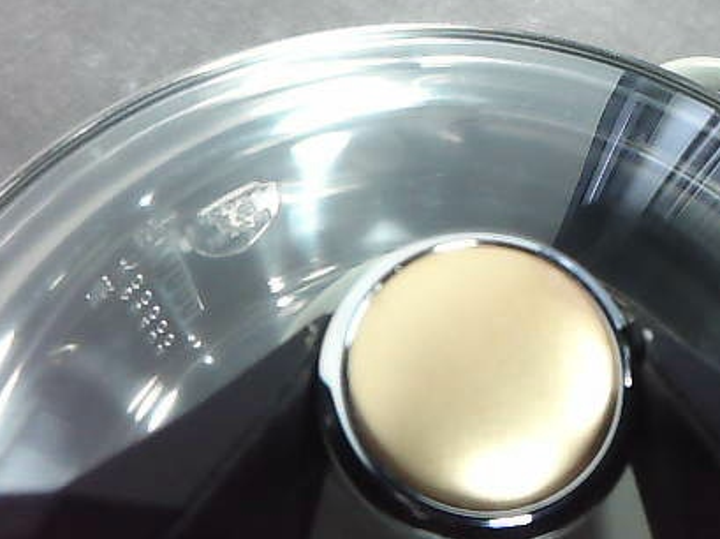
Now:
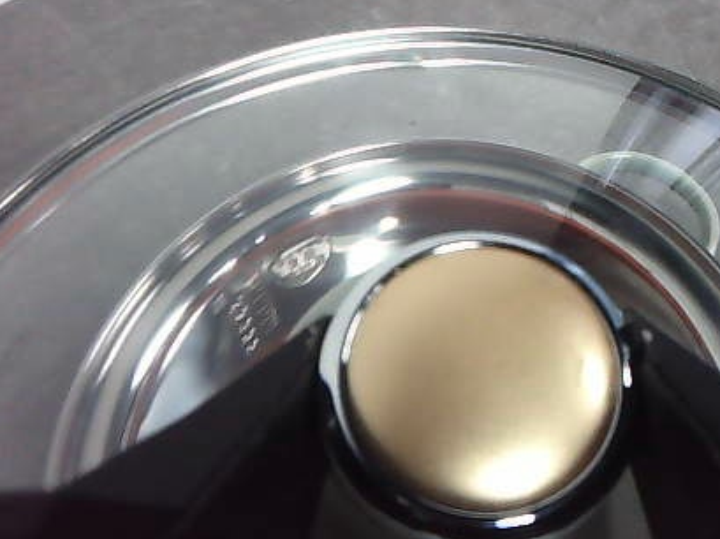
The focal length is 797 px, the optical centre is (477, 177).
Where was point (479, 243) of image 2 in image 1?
moved
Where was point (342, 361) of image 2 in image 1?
moved
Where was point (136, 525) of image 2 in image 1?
on the gripper
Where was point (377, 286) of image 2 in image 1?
moved
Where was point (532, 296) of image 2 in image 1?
moved
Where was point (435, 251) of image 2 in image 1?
moved
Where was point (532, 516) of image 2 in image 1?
moved
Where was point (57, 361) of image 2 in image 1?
out of view
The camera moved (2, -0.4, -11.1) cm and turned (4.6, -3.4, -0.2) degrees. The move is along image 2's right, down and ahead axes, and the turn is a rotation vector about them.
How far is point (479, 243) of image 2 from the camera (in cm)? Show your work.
In image 1: it moved, so can't triangulate
Depth: about 12.0 cm
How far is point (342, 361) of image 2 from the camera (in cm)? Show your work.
In image 1: it moved, so can't triangulate
Depth: about 10.9 cm
